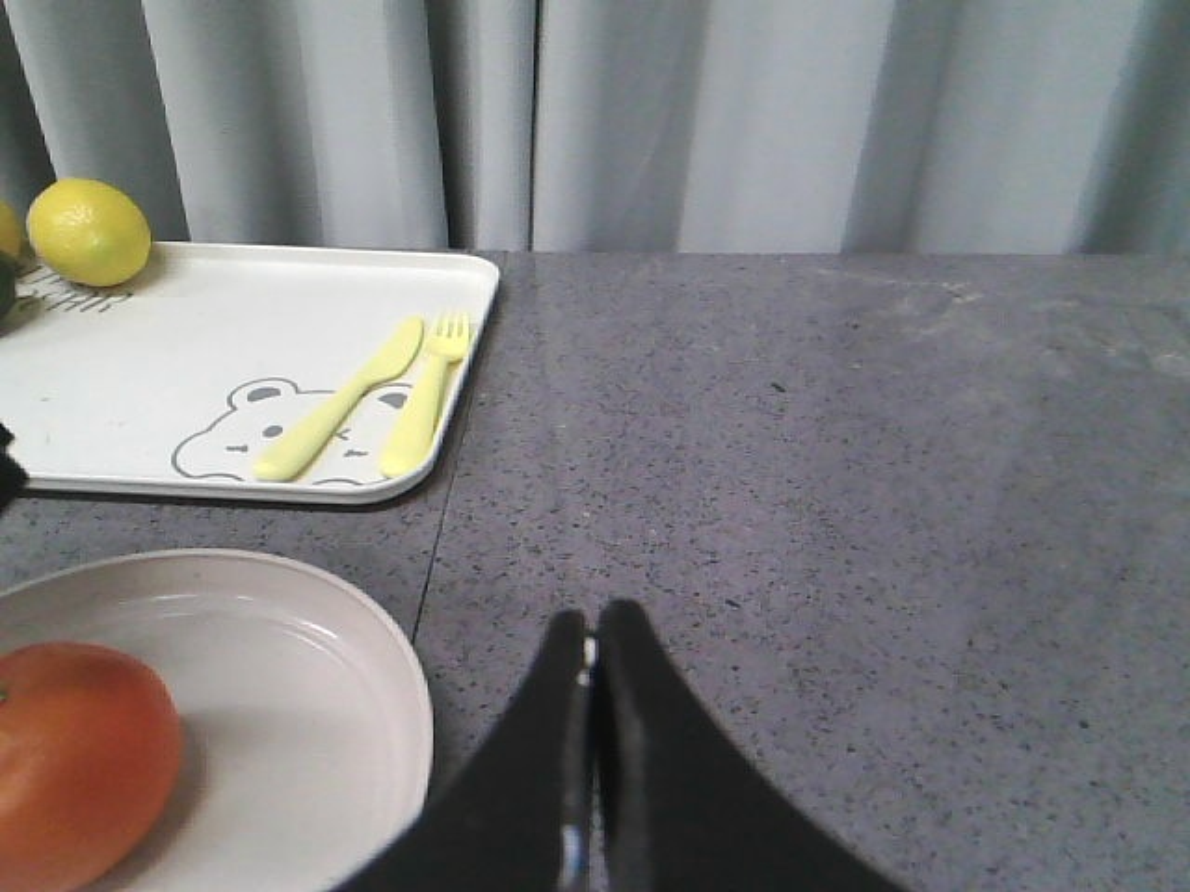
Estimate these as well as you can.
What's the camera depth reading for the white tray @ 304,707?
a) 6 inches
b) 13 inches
b) 13 inches

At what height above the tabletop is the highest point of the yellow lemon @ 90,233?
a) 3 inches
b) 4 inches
a) 3 inches

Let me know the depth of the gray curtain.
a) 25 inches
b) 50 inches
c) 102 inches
a) 25 inches

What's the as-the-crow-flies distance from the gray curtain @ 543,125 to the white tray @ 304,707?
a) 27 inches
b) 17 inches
b) 17 inches

